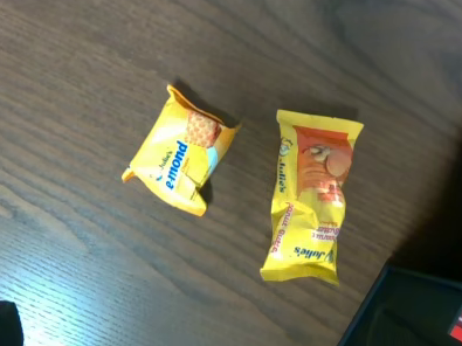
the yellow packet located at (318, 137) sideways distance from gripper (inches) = 3.5 to the right
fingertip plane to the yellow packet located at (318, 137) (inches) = 7.3
